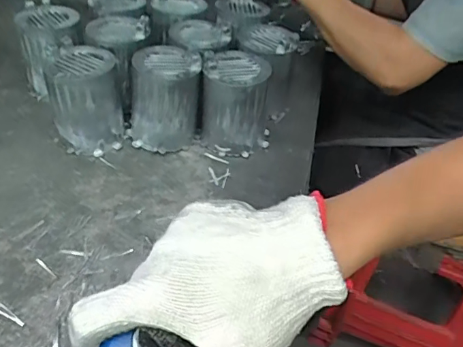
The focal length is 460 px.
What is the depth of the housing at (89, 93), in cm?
60.2
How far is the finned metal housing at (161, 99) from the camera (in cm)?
61.2
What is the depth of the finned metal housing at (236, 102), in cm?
61.8
